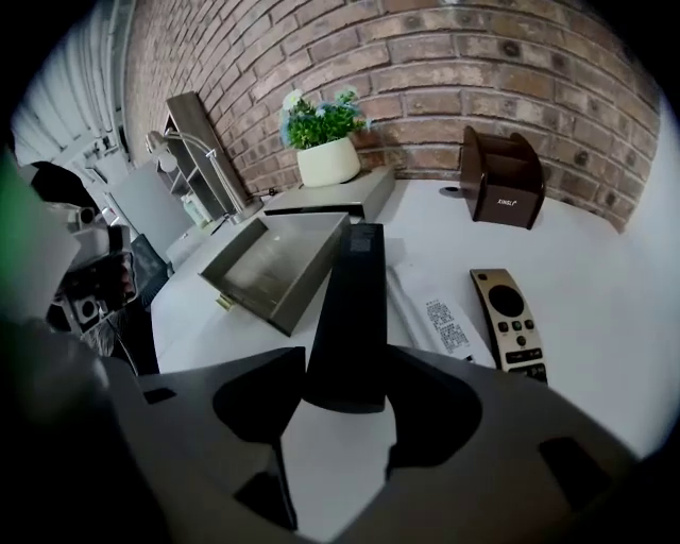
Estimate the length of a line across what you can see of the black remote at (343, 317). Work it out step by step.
Actual size ≈ 4.3 cm
Opposite edges: (320, 316), (385, 319)
Size in pixels = √((385 - 320)² + (319 - 316)²) = 65 px
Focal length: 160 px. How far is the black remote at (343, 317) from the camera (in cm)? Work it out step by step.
Depth = focal length × actual size / size in pixels = 160 × 4.3 / 65 = 10.6 cm
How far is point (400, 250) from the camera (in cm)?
20.2
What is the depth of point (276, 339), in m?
0.161
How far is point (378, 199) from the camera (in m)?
0.259
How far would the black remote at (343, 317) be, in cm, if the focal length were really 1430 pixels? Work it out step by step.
Depth = focal length × actual size / size in pixels = 1430 × 4.3 / 65 = 94.6 cm
